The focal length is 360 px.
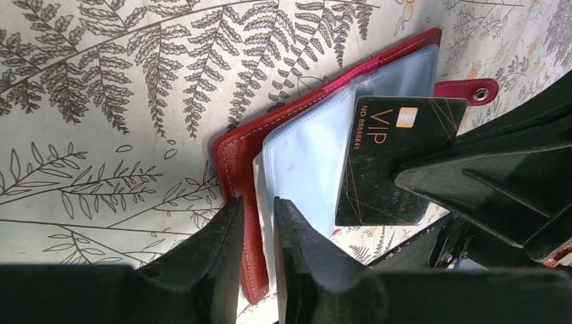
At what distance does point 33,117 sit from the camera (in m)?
0.090

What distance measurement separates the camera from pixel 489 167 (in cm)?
19.0

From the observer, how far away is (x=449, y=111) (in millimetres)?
181

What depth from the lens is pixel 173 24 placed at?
107mm

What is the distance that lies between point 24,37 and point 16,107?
1.7 cm

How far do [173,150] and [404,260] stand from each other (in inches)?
11.65

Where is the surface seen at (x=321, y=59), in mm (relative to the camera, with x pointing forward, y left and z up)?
(160, -15, 45)

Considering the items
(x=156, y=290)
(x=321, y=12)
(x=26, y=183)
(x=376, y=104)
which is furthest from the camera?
(x=376, y=104)

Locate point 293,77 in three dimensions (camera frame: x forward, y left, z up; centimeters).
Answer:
(15.2, -0.3, 3.5)

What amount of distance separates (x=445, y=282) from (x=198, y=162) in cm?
11.2

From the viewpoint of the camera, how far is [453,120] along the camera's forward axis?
0.185 meters

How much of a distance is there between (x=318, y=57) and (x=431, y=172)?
3.47 inches

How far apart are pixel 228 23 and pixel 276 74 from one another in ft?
0.103

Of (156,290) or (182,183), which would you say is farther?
(182,183)

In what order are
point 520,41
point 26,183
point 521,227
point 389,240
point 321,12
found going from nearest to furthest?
point 26,183
point 321,12
point 521,227
point 389,240
point 520,41

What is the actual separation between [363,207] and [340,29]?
0.331 feet

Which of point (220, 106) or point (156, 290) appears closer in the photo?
point (156, 290)

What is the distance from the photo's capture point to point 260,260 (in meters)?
0.180

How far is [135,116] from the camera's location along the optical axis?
0.110 meters

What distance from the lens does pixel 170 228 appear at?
5.44 inches

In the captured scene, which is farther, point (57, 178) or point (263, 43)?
point (263, 43)

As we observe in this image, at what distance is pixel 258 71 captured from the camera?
13.8 centimetres

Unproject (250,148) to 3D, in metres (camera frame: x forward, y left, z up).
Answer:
(0.146, 0.014, 0.005)
